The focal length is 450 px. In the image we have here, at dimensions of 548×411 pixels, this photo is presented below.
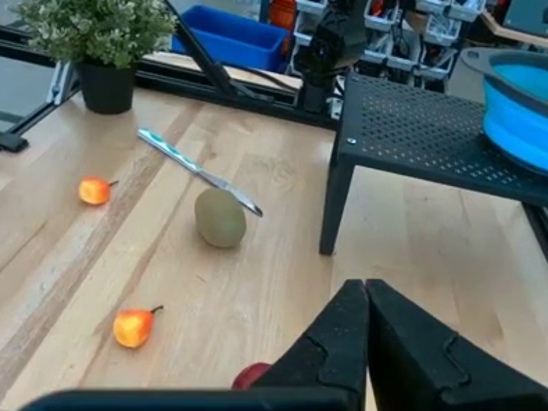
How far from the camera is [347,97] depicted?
1.720 ft

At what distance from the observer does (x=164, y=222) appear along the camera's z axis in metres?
0.511

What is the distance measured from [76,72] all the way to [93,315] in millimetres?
378

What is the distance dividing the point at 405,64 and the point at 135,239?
2.053m

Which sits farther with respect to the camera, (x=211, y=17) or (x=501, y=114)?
(x=211, y=17)

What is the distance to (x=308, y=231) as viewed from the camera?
53.5 centimetres

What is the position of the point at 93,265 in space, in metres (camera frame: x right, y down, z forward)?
(-0.173, 0.059, 0.449)

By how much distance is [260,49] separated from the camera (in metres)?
2.237

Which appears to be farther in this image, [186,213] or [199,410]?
[186,213]

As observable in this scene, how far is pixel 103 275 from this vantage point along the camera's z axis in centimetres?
44.1

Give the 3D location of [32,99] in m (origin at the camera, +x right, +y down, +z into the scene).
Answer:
(-1.157, -0.510, 2.294)

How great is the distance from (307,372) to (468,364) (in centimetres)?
2.3

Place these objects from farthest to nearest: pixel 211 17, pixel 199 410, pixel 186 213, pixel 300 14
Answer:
pixel 211 17 → pixel 300 14 → pixel 186 213 → pixel 199 410

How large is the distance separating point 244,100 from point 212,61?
76 mm

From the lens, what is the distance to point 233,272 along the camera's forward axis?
1.528 ft

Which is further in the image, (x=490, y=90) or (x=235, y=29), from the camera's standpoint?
(x=235, y=29)

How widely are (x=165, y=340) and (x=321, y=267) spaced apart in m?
0.181

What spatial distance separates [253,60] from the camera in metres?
2.247

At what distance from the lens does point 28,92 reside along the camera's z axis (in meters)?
2.358

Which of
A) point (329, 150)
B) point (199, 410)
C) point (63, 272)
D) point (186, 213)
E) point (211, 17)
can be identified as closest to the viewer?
point (199, 410)

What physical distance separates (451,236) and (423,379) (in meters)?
0.549

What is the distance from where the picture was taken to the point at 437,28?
207.5cm

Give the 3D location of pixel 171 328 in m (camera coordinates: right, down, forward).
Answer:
(-0.090, 0.109, 0.404)
